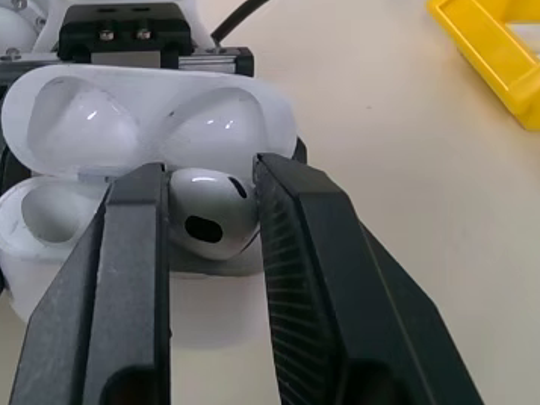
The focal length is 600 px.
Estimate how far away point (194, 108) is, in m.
0.109
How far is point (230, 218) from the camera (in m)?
0.097
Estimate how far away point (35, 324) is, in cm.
6.3
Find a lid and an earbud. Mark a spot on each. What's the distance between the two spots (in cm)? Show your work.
Lid: pixel (77, 121), depth ≈ 10.9 cm
Earbud: pixel (212, 204), depth ≈ 9.6 cm
Gap across the image ≈ 2.8 cm
Depth gap = 10.9 - 9.6 = 1.3 cm
Straight-line distance = √(gap across the image² + depth gap²) = √(2.8² + 1.3²) = 3.1 cm
